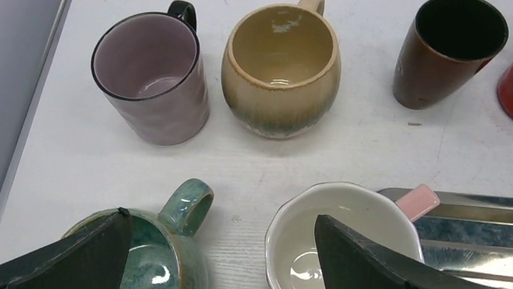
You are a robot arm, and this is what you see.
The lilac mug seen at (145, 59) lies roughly 0.236 m from the fingertips.
